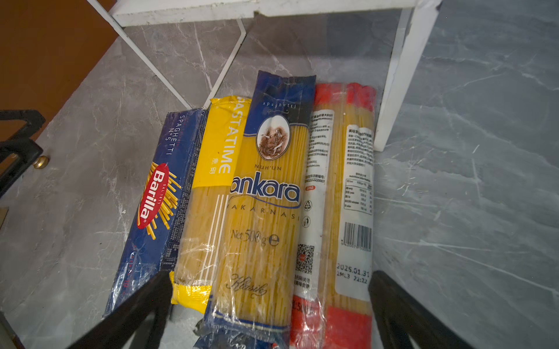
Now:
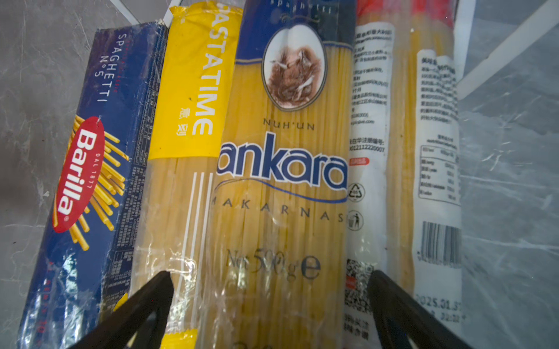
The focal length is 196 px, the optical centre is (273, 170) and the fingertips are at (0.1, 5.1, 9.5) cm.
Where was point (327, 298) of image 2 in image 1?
[282, 257]
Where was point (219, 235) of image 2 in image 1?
[229, 223]
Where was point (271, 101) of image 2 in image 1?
[259, 155]
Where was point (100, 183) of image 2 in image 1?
[164, 201]
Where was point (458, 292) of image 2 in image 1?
[367, 265]
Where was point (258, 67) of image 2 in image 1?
[254, 138]
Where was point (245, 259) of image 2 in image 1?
[241, 234]
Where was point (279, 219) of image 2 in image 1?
[259, 215]
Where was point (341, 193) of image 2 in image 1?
[294, 203]
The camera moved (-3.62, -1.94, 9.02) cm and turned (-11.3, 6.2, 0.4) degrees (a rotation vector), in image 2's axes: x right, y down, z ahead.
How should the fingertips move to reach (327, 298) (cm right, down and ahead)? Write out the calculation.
In image 1: (282, 257)
Lens distortion: small
Without the rotation = (282, 257) rotated by (11.3, -6.2, -0.4) degrees = (261, 214)
Shift in y = 214 - 298 = -84 px
Pixels from centre = 214 - 170 = 44 px
Depth = (focal length · move down - pixels from centre · move ahead) / shift = (196 · (-1.94) - 44 · 9.02) / (-84) = (-380.24 - 396.88) / (-84) = -777.12 / (-84) = 9.3 cm
Right of the camera ≈ 2.6 cm
Down from the camera ≈ 5.7 cm
From the fingertips = (right, down, depth) - fingertips = (2.6, 5.7, 9.3) - (0.1, 5.1, 9.5) = (2.5, 0.6, -0.2) cm
Would closing now pinch that exact spot? maybe
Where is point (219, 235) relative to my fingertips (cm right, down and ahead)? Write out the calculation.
In image 1: (229, 223)
Lens distortion: small
Without the rotation = (229, 223) rotated by (11.3, -6.2, -0.4) degrees = (208, 184)
Shift in y = 184 - 235 = -51 px
Pixels from centre = 184 - 170 = 14 px
Depth = (focal length · move down - pixels from centre · move ahead) / shift = (196 · (-1.94) - 14 · 9.02) / (-51) = (-380.24 - 126.28) / (-51) = -506.52 / (-51) = 9.9 cm
Right of the camera ≈ -2.7 cm
Down from the camera ≈ 3.1 cm
From the fingertips = (right, down, depth) - fingertips = (-2.7, 3.1, 9.9) - (0.1, 5.1, 9.5) = (-2.8, -2.0, 0.4) cm
Would closing now pinch that exact spot? maybe
